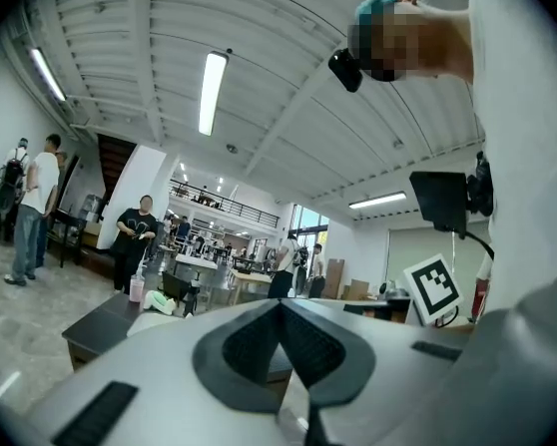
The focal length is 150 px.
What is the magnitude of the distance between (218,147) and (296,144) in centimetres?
146.1

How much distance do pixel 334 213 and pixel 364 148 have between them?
2.344 m

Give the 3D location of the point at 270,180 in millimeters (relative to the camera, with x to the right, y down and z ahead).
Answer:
(-187, -951, 3258)

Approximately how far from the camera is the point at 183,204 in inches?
175.12

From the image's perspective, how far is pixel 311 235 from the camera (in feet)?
15.802

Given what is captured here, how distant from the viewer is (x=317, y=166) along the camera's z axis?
8.138ft

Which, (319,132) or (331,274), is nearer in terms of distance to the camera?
(319,132)

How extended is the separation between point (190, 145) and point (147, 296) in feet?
9.622

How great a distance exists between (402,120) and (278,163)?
6.065ft

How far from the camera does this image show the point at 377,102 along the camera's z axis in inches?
45.09

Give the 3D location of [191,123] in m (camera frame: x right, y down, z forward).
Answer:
(-1.351, -1.567, 1.917)

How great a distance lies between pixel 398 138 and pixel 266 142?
69.26 inches

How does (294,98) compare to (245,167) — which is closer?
(294,98)

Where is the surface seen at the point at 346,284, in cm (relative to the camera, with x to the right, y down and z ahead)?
(203.0, 182.7, 402.9)

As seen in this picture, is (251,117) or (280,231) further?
(280,231)

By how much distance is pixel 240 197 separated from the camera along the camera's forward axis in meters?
4.544

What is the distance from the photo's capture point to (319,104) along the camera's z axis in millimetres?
1382

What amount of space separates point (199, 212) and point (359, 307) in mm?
4926

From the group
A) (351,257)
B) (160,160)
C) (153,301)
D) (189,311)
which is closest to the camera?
(153,301)

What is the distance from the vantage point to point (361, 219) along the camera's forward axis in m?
4.235

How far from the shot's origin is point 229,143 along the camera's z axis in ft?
7.736

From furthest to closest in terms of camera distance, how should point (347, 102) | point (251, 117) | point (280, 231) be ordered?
point (280, 231), point (251, 117), point (347, 102)

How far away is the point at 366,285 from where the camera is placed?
3462mm
